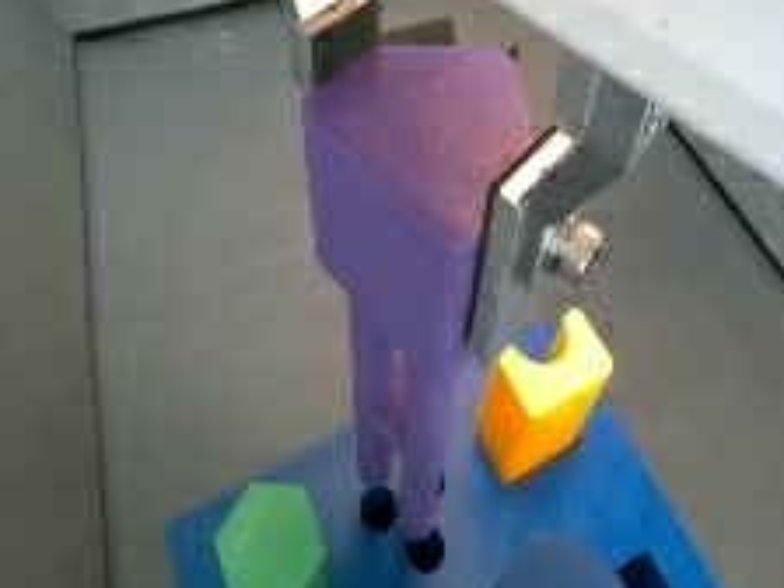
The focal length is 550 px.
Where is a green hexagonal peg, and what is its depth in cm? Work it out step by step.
Position in the image: (274, 561)
Edges: (227, 581), (325, 556)
Span in the image = sqrt((325 - 227)^2 + (581 - 556)^2) = 101 px
Real span ≈ 3.6 cm
Depth = focal length * real span / span in the image = 550 * 3.6 / 101 = 19.6 cm
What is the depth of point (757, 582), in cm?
31.3
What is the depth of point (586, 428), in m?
0.294
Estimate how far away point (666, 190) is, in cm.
45.6
